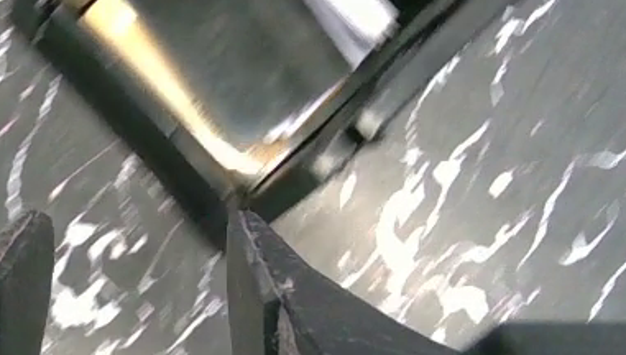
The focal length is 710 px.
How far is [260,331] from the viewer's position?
9.8 centimetres

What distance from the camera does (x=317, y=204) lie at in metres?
0.290

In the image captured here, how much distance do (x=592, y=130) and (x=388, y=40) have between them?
4.09 inches

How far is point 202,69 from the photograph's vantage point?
0.843 ft

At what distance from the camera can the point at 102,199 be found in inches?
11.00

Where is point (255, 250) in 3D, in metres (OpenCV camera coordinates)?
(-0.010, 0.012, 0.118)

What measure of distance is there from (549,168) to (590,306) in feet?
0.180

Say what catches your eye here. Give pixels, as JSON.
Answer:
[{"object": "black open-top box", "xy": [132, 92]}]

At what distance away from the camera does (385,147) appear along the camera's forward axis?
0.294 meters

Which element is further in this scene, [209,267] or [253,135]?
[209,267]

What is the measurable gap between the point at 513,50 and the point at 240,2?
11.3cm

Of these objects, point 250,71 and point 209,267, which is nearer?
point 250,71

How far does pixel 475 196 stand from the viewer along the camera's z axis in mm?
298

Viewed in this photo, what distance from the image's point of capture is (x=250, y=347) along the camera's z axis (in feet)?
0.363

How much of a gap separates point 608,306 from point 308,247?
0.117 meters

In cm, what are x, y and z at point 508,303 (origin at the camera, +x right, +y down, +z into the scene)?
(7.3, 4.8, 29.8)

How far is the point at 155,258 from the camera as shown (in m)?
0.281

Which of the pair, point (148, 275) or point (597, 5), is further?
point (597, 5)
